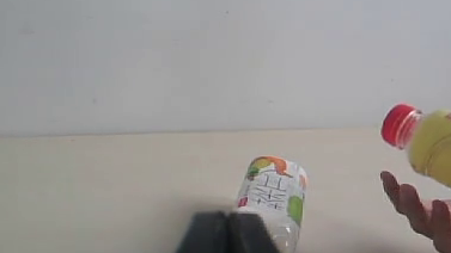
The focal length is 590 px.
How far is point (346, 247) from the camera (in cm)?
56.9
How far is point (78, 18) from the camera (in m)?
0.637
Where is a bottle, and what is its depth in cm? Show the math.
Location: (272, 193)
Opposite edges: (237, 198), (301, 212)
Span in pixels = √((301 − 237)² + (212 − 198)²) = 66 px
Real span ≈ 5.7 cm
Distance from the camera = focal length × real span ÷ span in pixels = 590 × 5.7 ÷ 66 = 51.0 cm
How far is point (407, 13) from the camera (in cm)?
83.6
